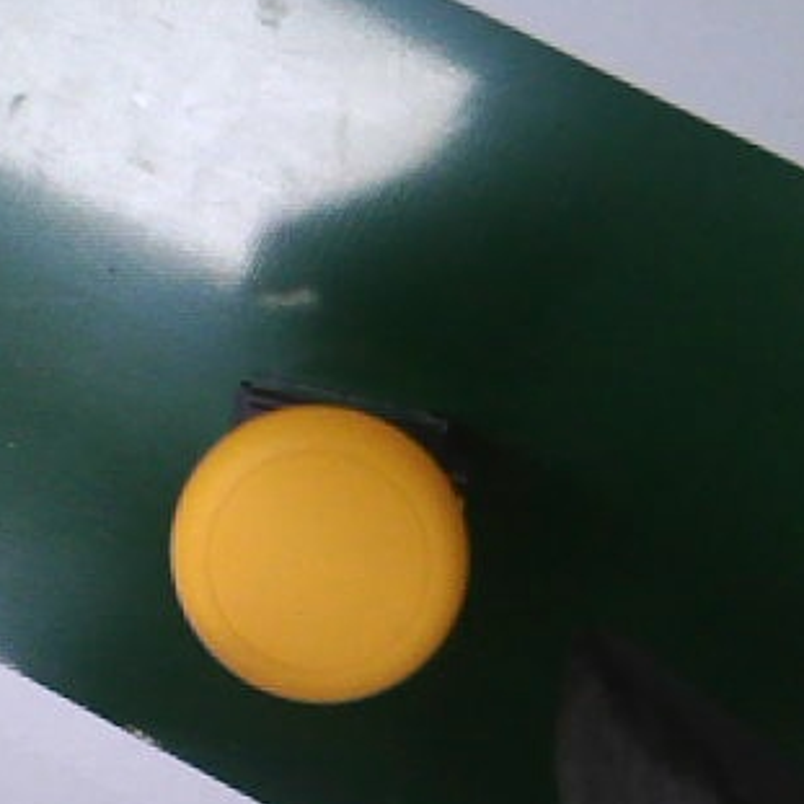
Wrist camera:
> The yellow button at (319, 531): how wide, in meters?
0.034 m wide.
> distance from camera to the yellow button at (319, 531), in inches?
I'd estimate 5.8 in.
